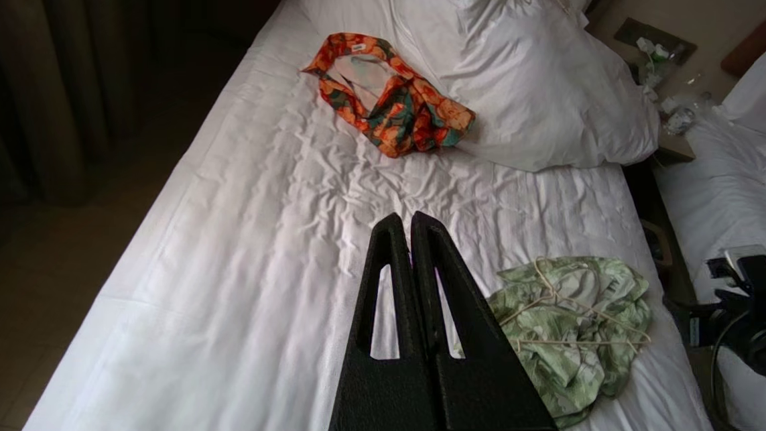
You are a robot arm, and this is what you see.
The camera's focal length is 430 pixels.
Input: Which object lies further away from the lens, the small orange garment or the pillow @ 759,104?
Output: The pillow
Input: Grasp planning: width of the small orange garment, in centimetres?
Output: 20 centimeters
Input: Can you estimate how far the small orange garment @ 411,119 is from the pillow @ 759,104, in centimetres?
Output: 172 centimeters
